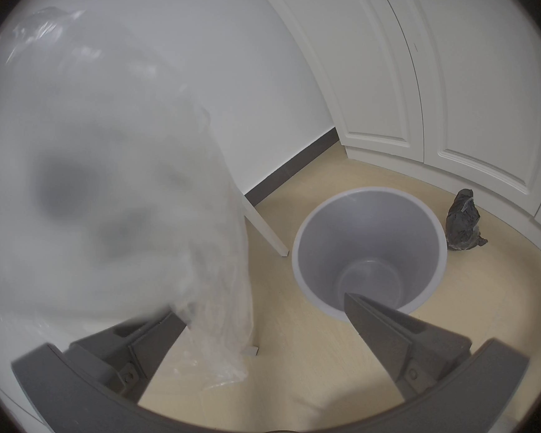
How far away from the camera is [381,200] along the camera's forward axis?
0.835 ft

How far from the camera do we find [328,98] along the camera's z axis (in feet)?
1.805

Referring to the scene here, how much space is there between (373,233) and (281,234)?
0.390 metres

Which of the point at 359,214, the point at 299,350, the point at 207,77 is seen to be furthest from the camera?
the point at 207,77

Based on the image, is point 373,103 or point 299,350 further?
point 373,103

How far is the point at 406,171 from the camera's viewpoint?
0.491 m

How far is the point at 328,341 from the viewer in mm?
319

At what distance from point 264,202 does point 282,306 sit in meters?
0.563

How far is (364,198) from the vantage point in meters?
0.275

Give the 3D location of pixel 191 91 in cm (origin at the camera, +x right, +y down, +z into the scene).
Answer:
(-33.5, -53.4, 53.3)

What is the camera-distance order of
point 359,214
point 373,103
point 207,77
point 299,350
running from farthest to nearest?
point 207,77 > point 373,103 > point 299,350 > point 359,214

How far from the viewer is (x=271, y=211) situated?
803 millimetres

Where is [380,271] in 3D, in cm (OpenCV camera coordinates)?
(28.1, 13.9, 34.9)

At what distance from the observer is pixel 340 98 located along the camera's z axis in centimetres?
50.4

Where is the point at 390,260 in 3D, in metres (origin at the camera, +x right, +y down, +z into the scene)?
(0.293, 0.107, 0.330)

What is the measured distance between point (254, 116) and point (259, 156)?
20.4cm

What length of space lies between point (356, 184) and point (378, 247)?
0.366 metres

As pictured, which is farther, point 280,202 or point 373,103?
point 280,202

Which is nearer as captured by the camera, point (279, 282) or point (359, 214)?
point (359, 214)

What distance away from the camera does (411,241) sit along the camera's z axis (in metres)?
0.233

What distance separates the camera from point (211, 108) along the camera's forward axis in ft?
1.967

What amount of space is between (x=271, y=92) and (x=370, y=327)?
88.5 cm

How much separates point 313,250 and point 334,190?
0.456 metres
